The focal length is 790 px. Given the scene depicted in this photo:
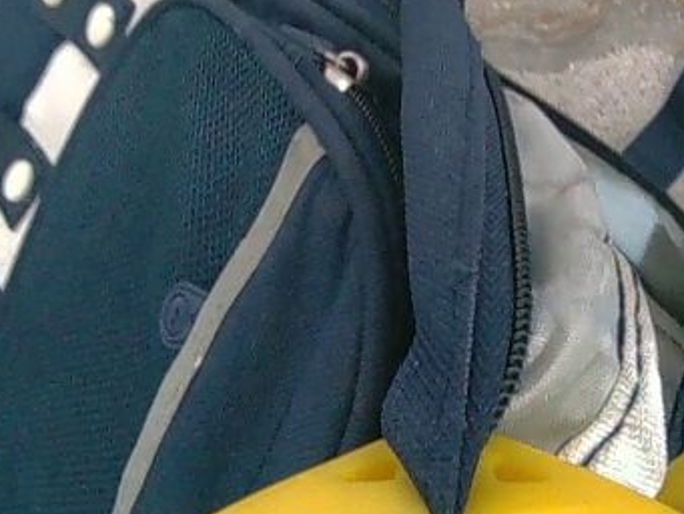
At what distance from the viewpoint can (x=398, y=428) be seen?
8.2cm

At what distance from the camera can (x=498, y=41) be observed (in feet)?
1.116

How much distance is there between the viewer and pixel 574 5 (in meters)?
0.337

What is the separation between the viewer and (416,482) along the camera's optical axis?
7.7 centimetres

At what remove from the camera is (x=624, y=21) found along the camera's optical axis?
0.331 m

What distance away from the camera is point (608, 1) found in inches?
13.17

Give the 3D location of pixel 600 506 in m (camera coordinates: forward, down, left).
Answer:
(0.071, 0.022, -0.023)

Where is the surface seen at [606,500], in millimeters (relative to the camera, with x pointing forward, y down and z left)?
(72, 22, -24)

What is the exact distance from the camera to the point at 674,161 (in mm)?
312

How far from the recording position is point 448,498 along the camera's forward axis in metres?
0.073

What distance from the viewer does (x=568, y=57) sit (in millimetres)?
333

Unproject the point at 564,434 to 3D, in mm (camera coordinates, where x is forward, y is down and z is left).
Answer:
(98, 22, -28)

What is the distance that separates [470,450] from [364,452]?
0.047 ft

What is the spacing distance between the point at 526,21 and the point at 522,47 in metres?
0.013

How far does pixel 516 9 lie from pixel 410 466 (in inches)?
11.92
